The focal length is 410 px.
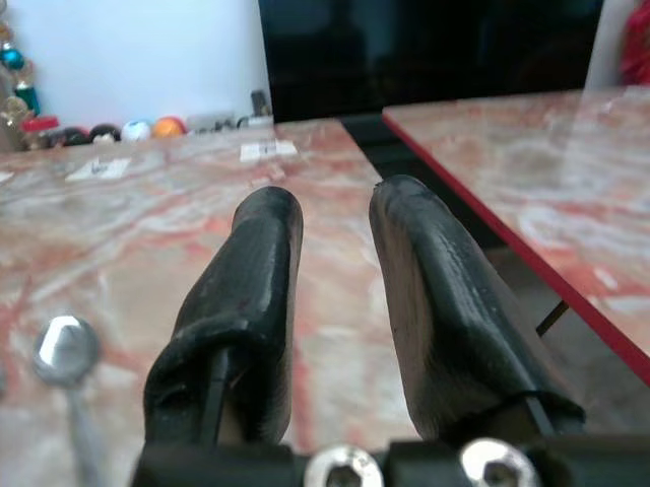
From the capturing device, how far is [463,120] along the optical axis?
74.2cm

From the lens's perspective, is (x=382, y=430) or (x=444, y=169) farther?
(x=444, y=169)

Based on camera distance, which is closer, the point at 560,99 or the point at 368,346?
the point at 368,346

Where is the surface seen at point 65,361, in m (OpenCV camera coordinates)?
(-0.172, 0.081, 0.268)

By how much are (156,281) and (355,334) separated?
18.9 centimetres

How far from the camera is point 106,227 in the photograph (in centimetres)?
48.6

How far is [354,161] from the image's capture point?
62.6cm

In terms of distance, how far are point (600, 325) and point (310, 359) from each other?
19.5 cm

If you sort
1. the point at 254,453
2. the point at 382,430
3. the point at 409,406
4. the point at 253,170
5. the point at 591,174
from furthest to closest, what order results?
1. the point at 253,170
2. the point at 591,174
3. the point at 382,430
4. the point at 409,406
5. the point at 254,453

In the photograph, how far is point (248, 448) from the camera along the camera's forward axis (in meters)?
0.062

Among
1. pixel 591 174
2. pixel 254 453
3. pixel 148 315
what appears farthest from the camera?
pixel 591 174

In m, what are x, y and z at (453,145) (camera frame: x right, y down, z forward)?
(0.192, -0.140, 0.606)

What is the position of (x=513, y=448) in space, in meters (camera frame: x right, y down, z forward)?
(0.031, 0.034, 0.066)

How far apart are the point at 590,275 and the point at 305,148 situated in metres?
0.521

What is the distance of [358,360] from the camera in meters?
0.252

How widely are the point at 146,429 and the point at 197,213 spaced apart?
1.468ft

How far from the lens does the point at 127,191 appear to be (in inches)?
24.20

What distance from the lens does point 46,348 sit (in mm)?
282

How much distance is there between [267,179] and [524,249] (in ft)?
1.200

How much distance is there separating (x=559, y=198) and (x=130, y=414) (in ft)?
1.385

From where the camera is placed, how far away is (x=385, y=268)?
96 mm

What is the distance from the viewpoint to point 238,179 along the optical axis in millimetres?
612

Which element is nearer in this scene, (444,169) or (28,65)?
(444,169)
